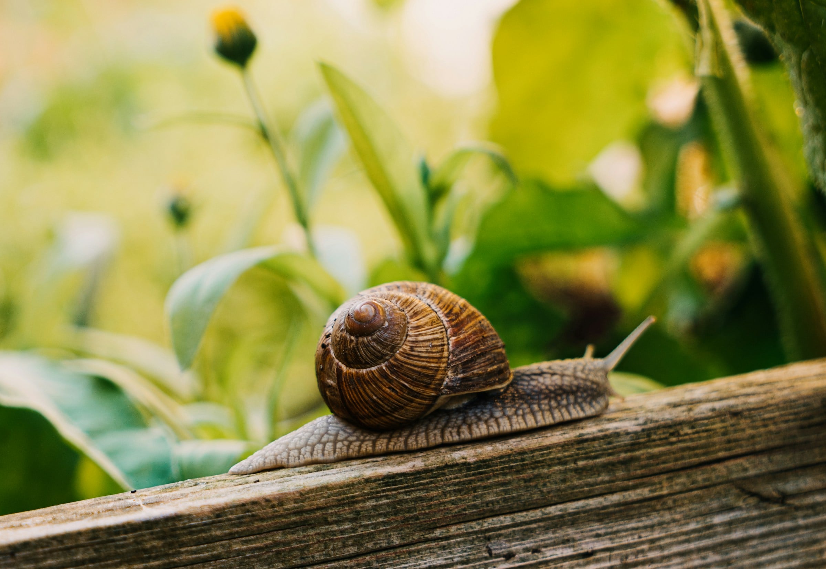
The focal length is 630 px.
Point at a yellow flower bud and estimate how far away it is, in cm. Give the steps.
Position in the image: (233, 36)
Edges: (222, 9), (244, 66)
Apparent span = √((244 - 222)² + (66 - 9)²) = 61 px
Real span ≈ 1.6 cm
Depth = focal length × real span / apparent span = 630 × 1.6 / 61 = 16.5 cm
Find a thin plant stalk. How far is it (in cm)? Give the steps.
Position in the image: (279, 157)
Edges: (243, 68), (314, 256)
Apparent span = √((314 - 243)² + (256 - 68)²) = 201 px
Real span ≈ 5.6 cm
Depth = focal length × real span / apparent span = 630 × 5.6 / 201 = 17.6 cm
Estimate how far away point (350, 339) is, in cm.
13.1
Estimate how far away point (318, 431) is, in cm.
13.2
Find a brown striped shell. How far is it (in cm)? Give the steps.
Position in the image: (405, 354)
Edges: (316, 369), (500, 339)
Apparent span = √((500 - 316)² + (369 - 339)²) = 186 px
Real span ≈ 4.0 cm
Depth = focal length × real span / apparent span = 630 × 4.0 / 186 = 13.5 cm
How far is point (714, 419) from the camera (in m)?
0.127
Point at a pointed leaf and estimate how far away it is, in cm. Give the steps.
Position in the image: (385, 164)
Edges: (325, 64), (436, 268)
Apparent span = √((436 - 325)² + (268 - 64)²) = 232 px
Real span ≈ 6.1 cm
Depth = focal length × real span / apparent span = 630 × 6.1 / 232 = 16.6 cm
